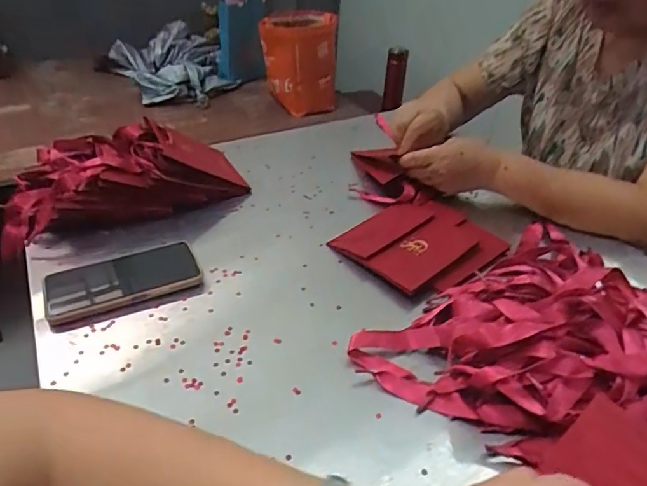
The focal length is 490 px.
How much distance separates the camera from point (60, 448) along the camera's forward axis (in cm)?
24.5

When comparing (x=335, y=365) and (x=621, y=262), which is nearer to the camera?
(x=335, y=365)

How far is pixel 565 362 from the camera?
423 mm

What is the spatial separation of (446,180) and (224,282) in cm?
33.8

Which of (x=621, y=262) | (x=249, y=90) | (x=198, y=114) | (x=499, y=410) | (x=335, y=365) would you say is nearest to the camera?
(x=499, y=410)

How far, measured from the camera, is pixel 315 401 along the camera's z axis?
1.483ft

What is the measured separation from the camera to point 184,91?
1.609m

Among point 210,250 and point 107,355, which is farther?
point 210,250

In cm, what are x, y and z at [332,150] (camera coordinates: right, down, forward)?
(1.6, -17.3, 92.3)

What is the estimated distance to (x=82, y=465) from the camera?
240 millimetres

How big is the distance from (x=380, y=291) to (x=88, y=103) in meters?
1.460

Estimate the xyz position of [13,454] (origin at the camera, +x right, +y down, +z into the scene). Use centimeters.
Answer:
(-15.0, 10.2, 23.8)

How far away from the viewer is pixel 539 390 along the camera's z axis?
1.482ft

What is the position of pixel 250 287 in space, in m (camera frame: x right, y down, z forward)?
(-0.084, 0.051, 0.566)

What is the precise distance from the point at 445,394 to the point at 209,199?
407mm

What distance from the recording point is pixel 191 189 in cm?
66.5

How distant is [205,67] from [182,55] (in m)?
0.195

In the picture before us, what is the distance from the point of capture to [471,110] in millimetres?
968

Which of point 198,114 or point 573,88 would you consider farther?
point 198,114

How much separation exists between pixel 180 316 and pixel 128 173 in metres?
0.219

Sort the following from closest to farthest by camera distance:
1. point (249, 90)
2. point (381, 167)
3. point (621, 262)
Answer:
point (621, 262) < point (381, 167) < point (249, 90)

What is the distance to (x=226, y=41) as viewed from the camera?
168.0cm

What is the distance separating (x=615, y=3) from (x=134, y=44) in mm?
1608
